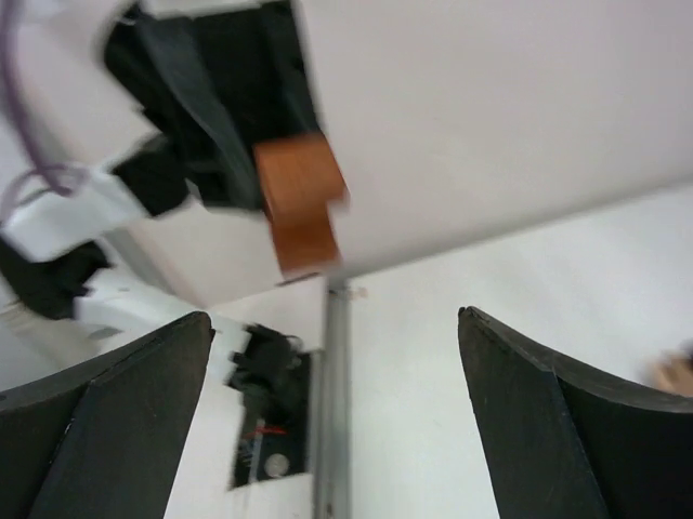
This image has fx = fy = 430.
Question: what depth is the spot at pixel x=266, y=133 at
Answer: 0.224 m from the camera.

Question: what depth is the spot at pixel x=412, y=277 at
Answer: 0.745 m from the camera.

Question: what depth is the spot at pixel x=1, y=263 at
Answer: 0.443 m from the camera.

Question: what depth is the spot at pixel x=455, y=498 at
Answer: 0.450 m from the camera.

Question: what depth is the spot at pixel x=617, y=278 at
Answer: 0.591 m from the camera.

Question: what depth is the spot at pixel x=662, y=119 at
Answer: 0.662 m from the camera.

